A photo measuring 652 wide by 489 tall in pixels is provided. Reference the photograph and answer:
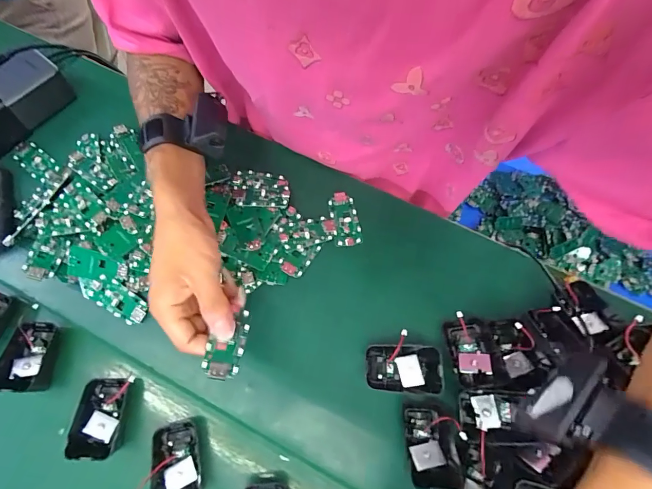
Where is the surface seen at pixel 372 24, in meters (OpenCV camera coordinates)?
(0.027, -0.136, 0.234)

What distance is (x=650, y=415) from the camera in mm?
242

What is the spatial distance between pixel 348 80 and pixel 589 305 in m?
0.34

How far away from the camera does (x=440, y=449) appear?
1.151ft

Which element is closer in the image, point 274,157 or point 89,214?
point 89,214

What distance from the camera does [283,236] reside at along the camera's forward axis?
0.41 meters

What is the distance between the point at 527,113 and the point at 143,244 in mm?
355

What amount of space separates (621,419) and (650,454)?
2.8cm

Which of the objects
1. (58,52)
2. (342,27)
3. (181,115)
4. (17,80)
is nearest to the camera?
(342,27)

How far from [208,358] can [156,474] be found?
13.2 cm

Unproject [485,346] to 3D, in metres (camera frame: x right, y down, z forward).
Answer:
(0.155, 0.101, 0.387)

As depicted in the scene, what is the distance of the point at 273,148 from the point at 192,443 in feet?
1.20

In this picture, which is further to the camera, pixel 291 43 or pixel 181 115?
pixel 181 115

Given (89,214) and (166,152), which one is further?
(89,214)

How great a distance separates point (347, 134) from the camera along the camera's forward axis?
0.37 meters

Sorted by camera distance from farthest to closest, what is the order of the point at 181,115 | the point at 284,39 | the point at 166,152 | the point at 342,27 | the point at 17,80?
1. the point at 17,80
2. the point at 181,115
3. the point at 166,152
4. the point at 284,39
5. the point at 342,27

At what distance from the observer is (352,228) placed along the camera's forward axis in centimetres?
43.2

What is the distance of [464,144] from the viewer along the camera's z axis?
0.36 metres

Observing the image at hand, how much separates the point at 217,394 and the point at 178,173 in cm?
21.8

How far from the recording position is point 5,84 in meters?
0.40

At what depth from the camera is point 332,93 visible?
0.30 meters

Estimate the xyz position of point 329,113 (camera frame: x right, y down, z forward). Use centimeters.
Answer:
(0.1, -11.8, 33.7)

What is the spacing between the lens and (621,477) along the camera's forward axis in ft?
0.75
